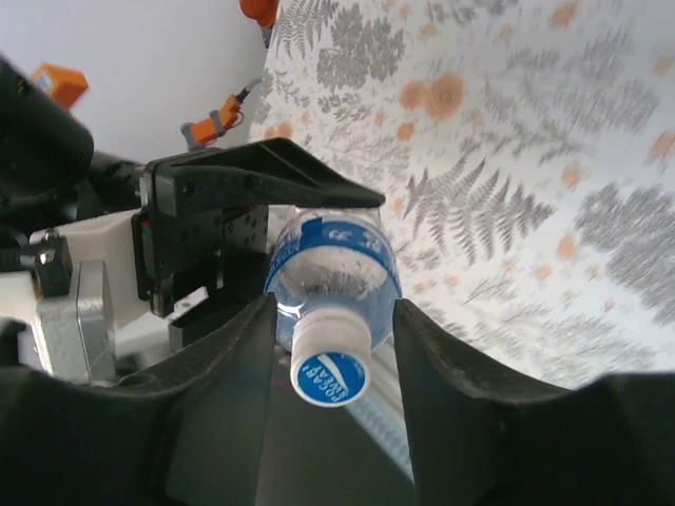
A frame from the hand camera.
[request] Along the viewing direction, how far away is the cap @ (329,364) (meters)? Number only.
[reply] 0.141
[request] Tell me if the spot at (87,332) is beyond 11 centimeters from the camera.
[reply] yes
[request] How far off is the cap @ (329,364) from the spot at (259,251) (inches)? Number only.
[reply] 6.2
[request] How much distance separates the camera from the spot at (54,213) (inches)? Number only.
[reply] 9.3
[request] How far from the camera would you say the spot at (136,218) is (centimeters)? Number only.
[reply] 19.7
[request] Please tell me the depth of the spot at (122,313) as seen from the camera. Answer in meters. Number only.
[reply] 0.205
